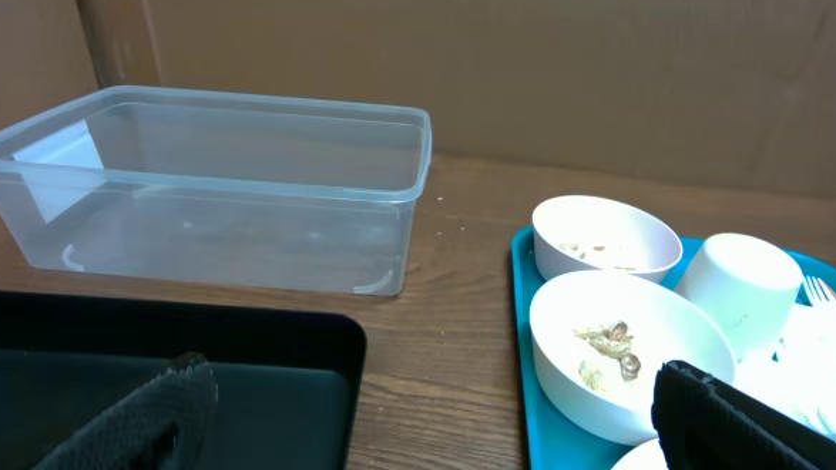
The three-part move needed to put the fingertips on the white napkin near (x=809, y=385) is 24 cm right, 15 cm down and 14 cm forward.
The left/right displacement of the black tray near (x=66, y=343) relative to the tool tip is 23 cm left.
The distance from the fingertips to the teal tray near (x=566, y=447) is 21 cm.
